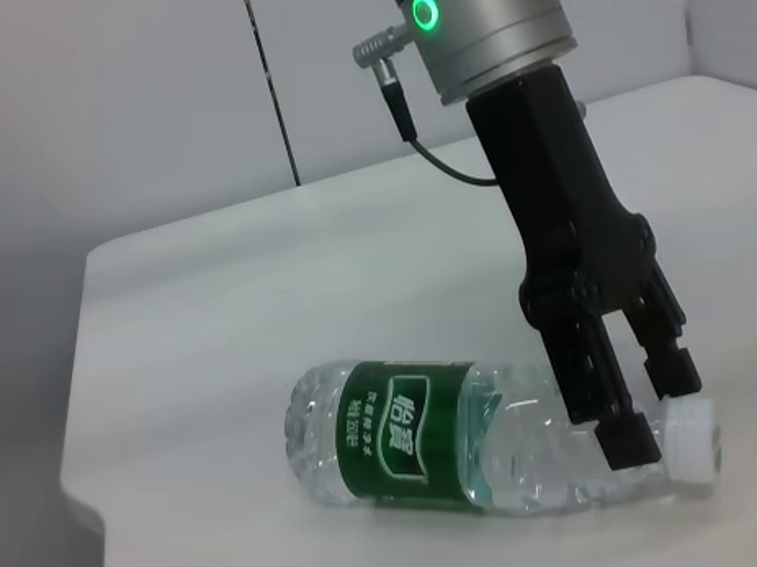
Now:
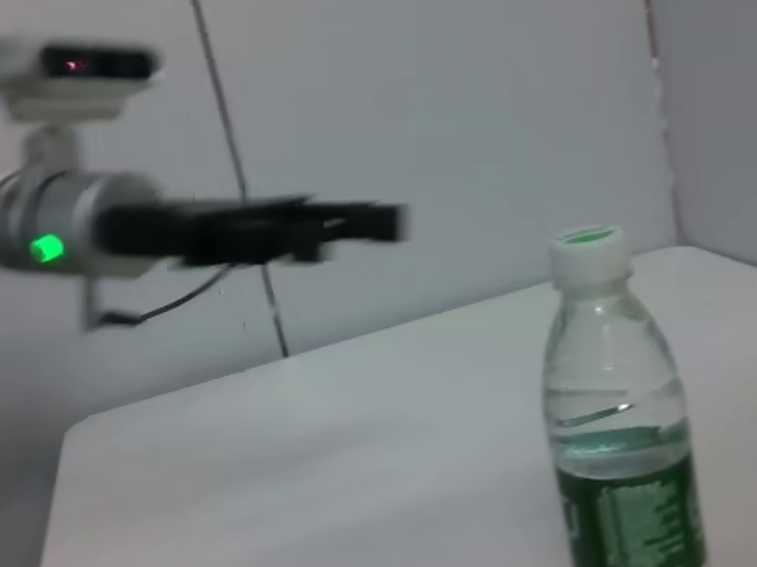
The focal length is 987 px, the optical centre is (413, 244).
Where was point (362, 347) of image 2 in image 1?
[374, 173]
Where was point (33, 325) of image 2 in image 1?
[51, 147]
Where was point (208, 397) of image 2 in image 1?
[225, 220]
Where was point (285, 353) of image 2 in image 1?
[297, 183]
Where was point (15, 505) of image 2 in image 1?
[42, 322]
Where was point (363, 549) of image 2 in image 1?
[381, 346]
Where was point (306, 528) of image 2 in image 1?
[325, 329]
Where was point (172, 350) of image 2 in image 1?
[188, 174]
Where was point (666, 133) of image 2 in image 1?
out of view
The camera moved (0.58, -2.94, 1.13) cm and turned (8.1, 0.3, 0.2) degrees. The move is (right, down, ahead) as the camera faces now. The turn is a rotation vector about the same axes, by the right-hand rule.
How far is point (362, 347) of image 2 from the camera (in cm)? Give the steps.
Same point in image 1: (374, 173)
Lens distortion: small
Corrected for the turn = (374, 173) rotated by (-8.1, -0.3, -0.2) degrees = (369, 313)
Disparity in y = 313 - 347 = -34 px
Pixels from centre = 313 - 244 = 69 px
Depth = (focal length × move down - pixels from centre × move ahead) / disparity = (987 × (-2.94) - 69 × 1.13) / (-34) = (-2901.78 - 77.97) / (-34) = -2979.75 / (-34) = 87.6 cm
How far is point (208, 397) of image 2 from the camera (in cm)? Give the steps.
Same point in image 1: (225, 220)
Lens distortion: small
Corrected for the turn = (225, 220) rotated by (-8.1, -0.3, -0.2) degrees = (219, 361)
Disparity in y = 361 - 397 = -36 px
Pixels from centre = 361 - 244 = 117 px
Depth = (focal length × move down - pixels from centre × move ahead) / disparity = (987 × (-2.94) - 117 × 1.13) / (-36) = (-2901.78 - 132.21) / (-36) = -3033.99 / (-36) = 84.3 cm
